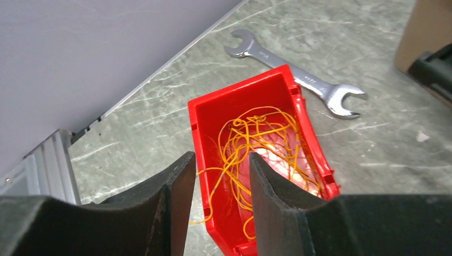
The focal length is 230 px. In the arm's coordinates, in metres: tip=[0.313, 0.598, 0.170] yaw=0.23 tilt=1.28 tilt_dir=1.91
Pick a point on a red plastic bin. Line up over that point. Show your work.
Red plastic bin: at (270, 89)
Spot straight below the gripper: (270, 187)
Offset right in the image: about 0.020 m
Offset up in the image: about 0.097 m
Image right, in the arm's axes = (cos(yaw), sin(yaw)) = (cos(0.23), sin(0.23)) = (0.974, 0.228)
Image up, in the arm's axes = (-sin(yaw), cos(yaw)) = (-0.228, 0.974)
Move = offset right * image right + offset up * image up = 0.020 * (0.974, 0.228) + 0.097 * (-0.228, 0.974) = (-0.003, 0.099) m
Target = tip + move = (0.313, 0.598) + (-0.003, 0.099) = (0.310, 0.697) m
Length of the move = sqrt((-0.003)^2 + 0.099^2) = 0.099 m
Lined up already (within 0.02 m)? 0.099 >= 0.02, so no
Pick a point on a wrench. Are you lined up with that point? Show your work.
Wrench: at (330, 93)
Spot straight below the gripper: (270, 187)
Offset right in the image: about 0.085 m
Offset up in the image: about 0.109 m
Image right, in the arm's axes = (cos(yaw), sin(yaw)) = (cos(0.23), sin(0.23)) = (0.974, 0.228)
Image up, in the arm's axes = (-sin(yaw), cos(yaw)) = (-0.228, 0.974)
Move = offset right * image right + offset up * image up = 0.085 * (0.974, 0.228) + 0.109 * (-0.228, 0.974) = (0.058, 0.126) m
Target = tip + move = (0.313, 0.598) + (0.058, 0.126) = (0.371, 0.724) m
Length of the move = sqrt(0.058^2 + 0.126^2) = 0.139 m
Lined up (within 0.02 m)? 0.139 >= 0.02, so no
